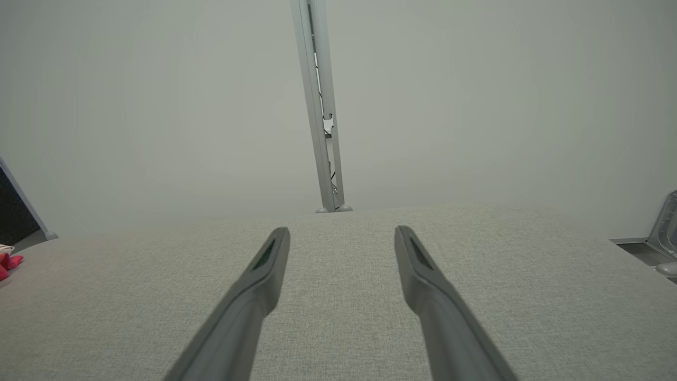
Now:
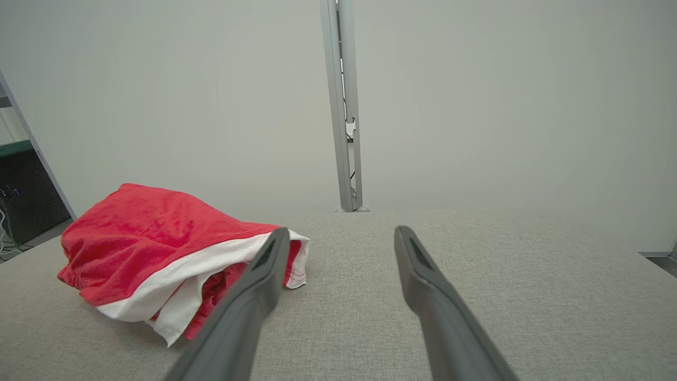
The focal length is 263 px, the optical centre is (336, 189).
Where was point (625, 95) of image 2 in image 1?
[600, 84]
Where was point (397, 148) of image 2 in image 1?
[376, 144]
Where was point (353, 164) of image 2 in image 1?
[332, 161]
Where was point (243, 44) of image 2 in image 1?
[210, 39]
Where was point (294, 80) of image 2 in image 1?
[267, 76]
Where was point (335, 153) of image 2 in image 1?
[313, 149]
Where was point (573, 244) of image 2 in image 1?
[551, 238]
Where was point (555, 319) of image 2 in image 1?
[534, 322]
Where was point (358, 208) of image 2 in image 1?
[340, 206]
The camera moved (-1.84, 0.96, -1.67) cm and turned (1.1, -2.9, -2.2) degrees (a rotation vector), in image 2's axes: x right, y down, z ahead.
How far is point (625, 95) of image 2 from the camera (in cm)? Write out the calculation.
Same point in image 1: (600, 84)
Lens distortion: too large to triangulate
Depth by eye ≈ 57.3 cm
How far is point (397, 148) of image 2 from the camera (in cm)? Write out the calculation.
Same point in image 1: (376, 144)
Lens distortion: small
Corrected for the turn = (376, 144) rotated by (-1.1, 2.9, 2.2) degrees = (391, 151)
Parallax in x = 391 - 397 = -6 px, too small to triangulate
Depth by eye ≈ 70.3 cm
